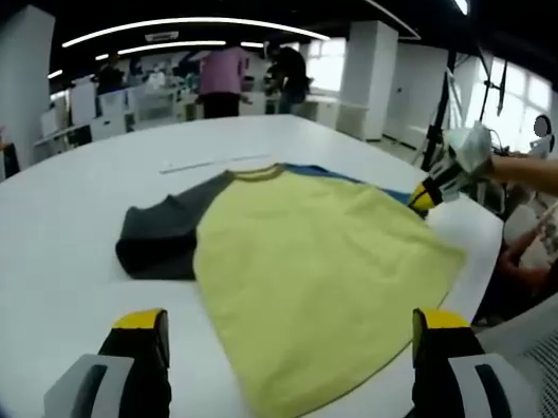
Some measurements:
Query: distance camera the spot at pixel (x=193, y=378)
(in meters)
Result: 0.139
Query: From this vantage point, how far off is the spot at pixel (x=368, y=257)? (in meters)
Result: 0.278
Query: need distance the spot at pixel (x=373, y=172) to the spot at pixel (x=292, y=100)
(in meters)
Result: 1.979
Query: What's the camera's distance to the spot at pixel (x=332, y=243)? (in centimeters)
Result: 29.9
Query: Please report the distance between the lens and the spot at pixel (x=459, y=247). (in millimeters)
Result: 300
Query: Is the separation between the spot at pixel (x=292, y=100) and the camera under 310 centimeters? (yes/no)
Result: yes
